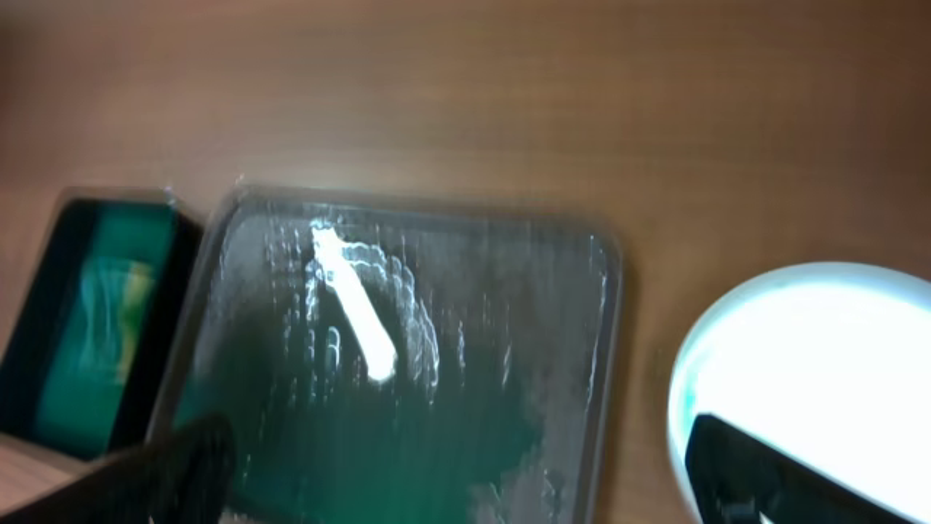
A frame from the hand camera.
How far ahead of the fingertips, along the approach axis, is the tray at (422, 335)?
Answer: About 10.4in, forward only.
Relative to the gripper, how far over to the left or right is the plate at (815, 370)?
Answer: I'd say 9.2in right.
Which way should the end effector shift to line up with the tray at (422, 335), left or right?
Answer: Left, as far as I can tell.
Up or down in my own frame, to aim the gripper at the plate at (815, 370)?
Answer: Move down.
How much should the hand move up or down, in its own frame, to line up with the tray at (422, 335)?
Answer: Go 6.0in down.
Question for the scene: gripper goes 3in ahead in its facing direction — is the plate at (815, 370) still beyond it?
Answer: Yes.
